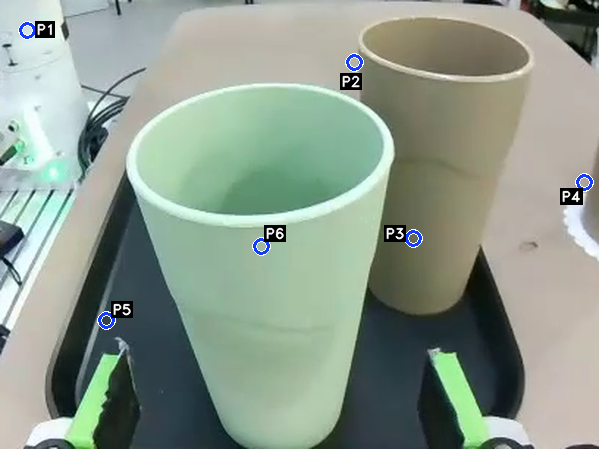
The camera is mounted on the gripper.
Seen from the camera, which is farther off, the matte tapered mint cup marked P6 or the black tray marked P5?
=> The black tray
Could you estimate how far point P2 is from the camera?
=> 621 mm
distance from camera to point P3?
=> 274 mm
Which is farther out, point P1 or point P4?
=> Point P1
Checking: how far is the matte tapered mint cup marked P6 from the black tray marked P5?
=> 212 mm
